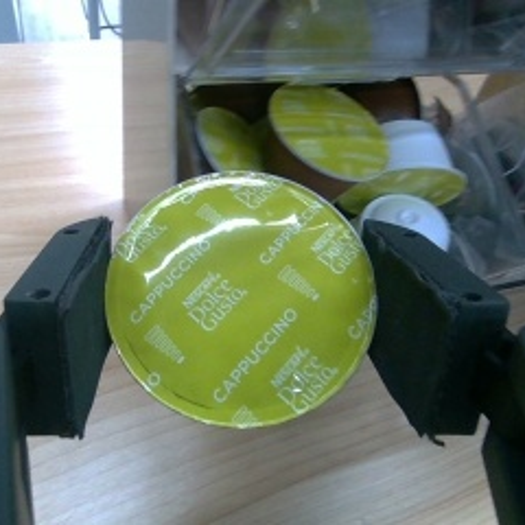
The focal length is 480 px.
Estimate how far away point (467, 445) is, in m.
0.213
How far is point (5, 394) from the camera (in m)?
0.060
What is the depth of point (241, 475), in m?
0.193
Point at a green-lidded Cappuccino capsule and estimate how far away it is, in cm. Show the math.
Pixel: (241, 289)
Edge pixels: (106, 300), (375, 300)
Span in the image = 375 - 106 = 269 px
True span ~ 4.9 cm
Depth = focal length * true span / span in the image = 480 * 4.9 / 269 = 8.7 cm
